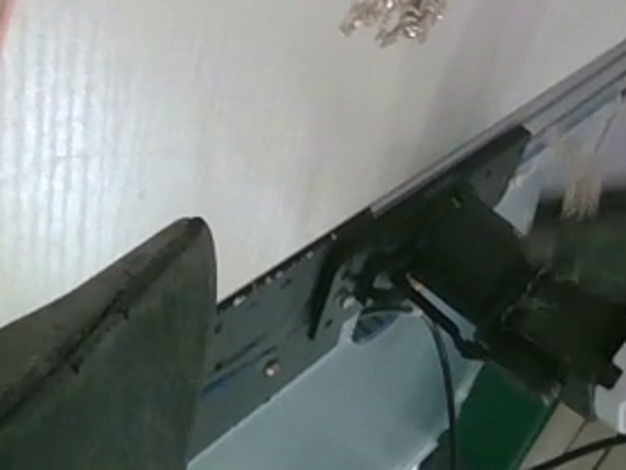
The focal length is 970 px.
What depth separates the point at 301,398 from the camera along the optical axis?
627 millimetres

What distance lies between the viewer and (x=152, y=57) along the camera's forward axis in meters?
0.30

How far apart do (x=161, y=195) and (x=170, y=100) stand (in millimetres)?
47

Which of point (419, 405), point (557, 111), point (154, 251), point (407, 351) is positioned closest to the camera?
point (154, 251)

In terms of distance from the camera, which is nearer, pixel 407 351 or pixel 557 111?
pixel 557 111

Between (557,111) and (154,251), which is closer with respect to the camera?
(154,251)

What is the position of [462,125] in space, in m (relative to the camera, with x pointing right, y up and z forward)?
(0.088, 0.064, 0.558)

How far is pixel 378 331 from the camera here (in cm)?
65.8

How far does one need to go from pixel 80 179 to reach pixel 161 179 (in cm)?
4.1

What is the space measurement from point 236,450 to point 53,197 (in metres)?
0.31

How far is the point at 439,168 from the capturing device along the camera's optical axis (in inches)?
22.21

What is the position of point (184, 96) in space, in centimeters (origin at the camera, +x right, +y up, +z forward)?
(-4.2, 4.7, 33.0)

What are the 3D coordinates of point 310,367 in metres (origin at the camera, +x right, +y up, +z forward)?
(0.001, -0.078, 0.602)

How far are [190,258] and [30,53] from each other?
0.15 metres

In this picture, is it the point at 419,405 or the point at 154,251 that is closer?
the point at 154,251

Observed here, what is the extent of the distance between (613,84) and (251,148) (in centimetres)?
46.1

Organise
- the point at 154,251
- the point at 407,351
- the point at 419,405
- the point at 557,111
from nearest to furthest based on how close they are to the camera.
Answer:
the point at 154,251 < the point at 557,111 < the point at 407,351 < the point at 419,405

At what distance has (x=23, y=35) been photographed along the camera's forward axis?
0.852 feet

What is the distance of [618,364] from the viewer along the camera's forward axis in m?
0.49

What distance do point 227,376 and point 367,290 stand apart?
94mm

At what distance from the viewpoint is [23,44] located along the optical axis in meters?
0.26

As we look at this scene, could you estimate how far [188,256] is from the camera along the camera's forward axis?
133 millimetres

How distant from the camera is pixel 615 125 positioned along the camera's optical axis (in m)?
0.83
